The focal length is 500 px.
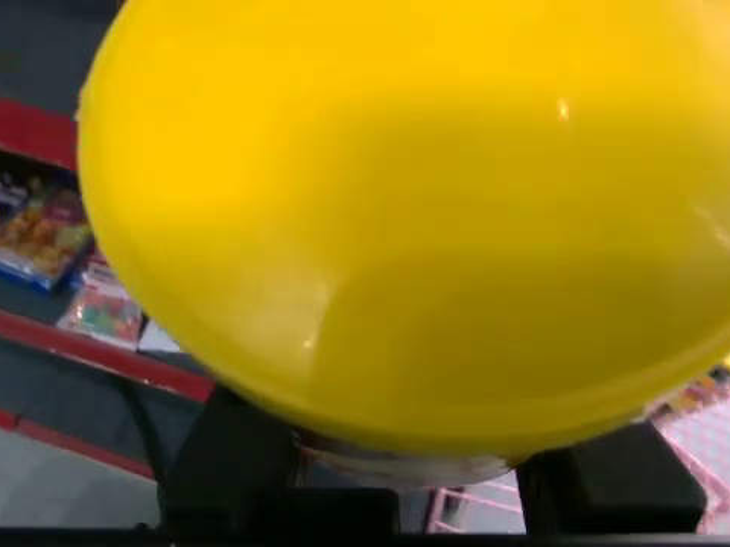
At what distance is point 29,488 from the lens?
1014mm

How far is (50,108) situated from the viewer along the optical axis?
0.395 m

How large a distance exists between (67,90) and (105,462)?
873mm

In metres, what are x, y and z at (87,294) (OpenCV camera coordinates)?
(-0.416, 0.031, 0.745)

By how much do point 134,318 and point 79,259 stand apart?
157 mm

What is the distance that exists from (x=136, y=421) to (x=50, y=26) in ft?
2.620

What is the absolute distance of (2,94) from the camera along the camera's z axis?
0.403m

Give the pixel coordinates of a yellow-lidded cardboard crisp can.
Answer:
[453,213]

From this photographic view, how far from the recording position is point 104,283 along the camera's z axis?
0.749 m

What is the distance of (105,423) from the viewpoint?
1033 millimetres

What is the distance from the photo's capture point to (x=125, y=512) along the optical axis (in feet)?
3.290

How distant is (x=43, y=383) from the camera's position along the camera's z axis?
106.9cm

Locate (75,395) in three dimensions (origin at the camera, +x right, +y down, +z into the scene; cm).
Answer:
(-61.8, 26.2, 105.9)

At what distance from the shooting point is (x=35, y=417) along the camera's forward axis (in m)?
1.030

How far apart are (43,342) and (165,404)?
14.67 inches
